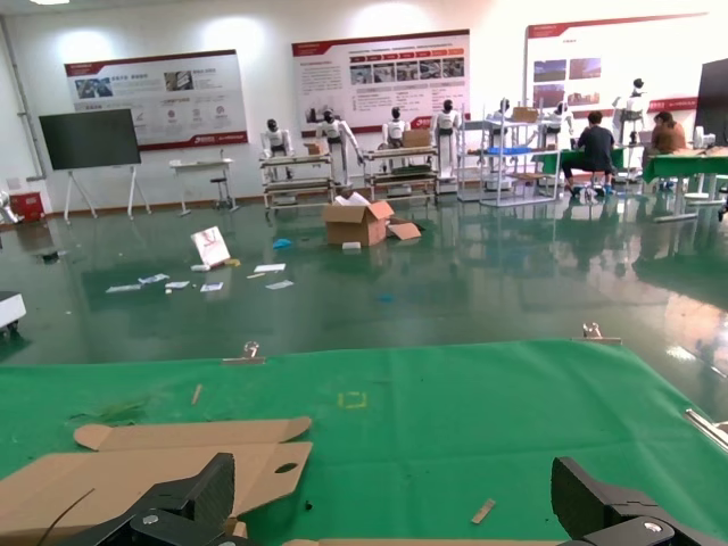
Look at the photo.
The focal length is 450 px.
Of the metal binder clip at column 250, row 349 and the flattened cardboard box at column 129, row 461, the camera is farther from the metal binder clip.
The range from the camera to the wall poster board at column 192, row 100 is 621.8 centimetres.
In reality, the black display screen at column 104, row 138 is 71.7 centimetres wide.
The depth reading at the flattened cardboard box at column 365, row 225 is 408.6 centimetres.
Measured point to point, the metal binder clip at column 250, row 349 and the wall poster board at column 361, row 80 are 625.2 centimetres apart.
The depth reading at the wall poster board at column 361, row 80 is 632.5 centimetres.
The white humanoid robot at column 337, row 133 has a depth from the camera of 641.2 centimetres.
